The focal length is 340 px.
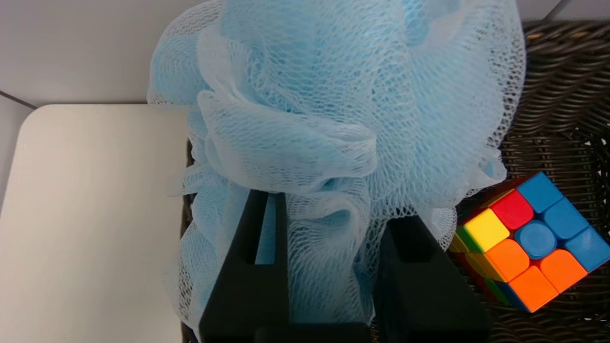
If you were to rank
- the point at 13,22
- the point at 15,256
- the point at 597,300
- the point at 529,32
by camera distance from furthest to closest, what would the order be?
the point at 15,256 → the point at 597,300 → the point at 13,22 → the point at 529,32

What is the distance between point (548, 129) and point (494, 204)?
0.363ft

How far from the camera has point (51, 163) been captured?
0.30m

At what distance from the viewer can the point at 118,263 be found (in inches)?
10.92

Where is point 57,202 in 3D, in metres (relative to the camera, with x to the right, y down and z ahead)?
(-0.223, 0.028, 0.294)

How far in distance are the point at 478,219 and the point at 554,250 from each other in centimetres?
4.1

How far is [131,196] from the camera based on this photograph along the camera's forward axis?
0.29 m

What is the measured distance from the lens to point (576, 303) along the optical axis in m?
0.23

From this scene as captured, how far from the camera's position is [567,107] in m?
0.23

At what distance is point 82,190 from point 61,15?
0.523ft

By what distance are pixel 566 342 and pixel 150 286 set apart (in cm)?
29.5

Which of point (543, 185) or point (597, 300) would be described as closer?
point (543, 185)

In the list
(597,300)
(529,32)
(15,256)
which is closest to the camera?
(529,32)

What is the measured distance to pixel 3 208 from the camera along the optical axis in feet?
0.97

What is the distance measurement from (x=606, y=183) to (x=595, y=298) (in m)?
0.08

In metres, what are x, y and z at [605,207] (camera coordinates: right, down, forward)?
(0.212, 0.025, 0.242)

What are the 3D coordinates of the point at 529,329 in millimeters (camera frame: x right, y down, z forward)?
(145, 102, 221)

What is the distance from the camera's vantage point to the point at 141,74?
0.26 m

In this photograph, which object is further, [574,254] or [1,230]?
[1,230]

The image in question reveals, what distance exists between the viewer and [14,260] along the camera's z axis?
0.937 feet

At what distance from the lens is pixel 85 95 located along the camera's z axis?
299 millimetres

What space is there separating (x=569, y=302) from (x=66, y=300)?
38.3cm
